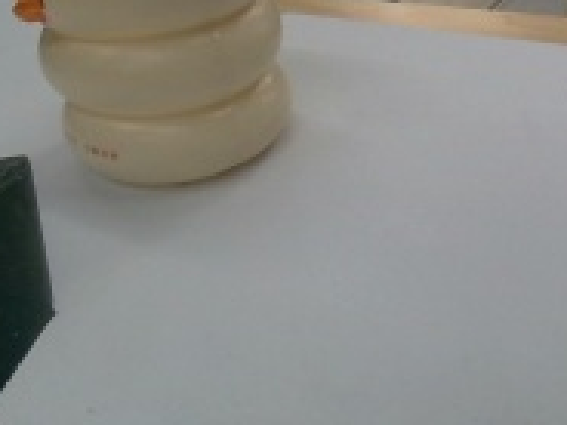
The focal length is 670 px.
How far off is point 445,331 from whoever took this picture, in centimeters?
20.0cm
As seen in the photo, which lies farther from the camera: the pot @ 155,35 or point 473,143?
point 473,143
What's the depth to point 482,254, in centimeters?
22.5cm
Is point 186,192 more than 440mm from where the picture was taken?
no
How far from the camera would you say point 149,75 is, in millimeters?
256mm
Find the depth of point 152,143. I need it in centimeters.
27.3cm
